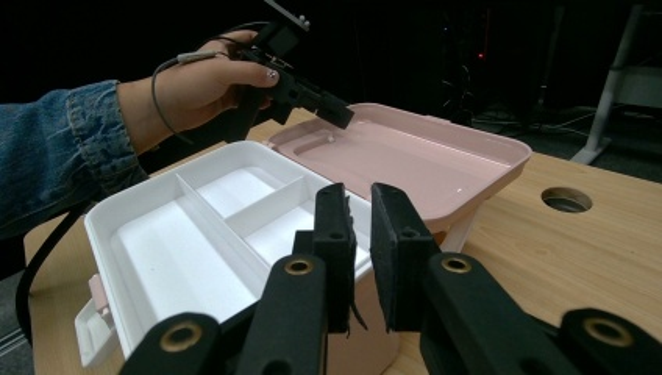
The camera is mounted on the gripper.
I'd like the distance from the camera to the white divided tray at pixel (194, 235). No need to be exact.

27 centimetres

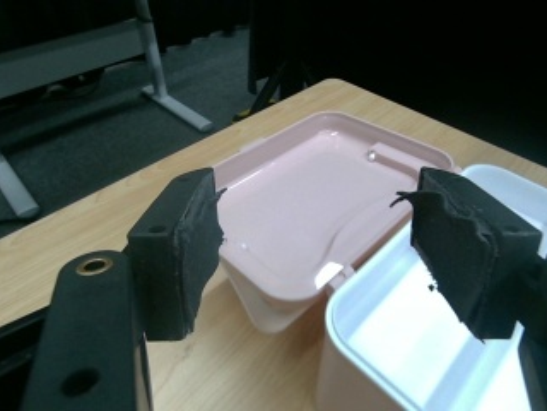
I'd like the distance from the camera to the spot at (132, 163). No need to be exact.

155 centimetres

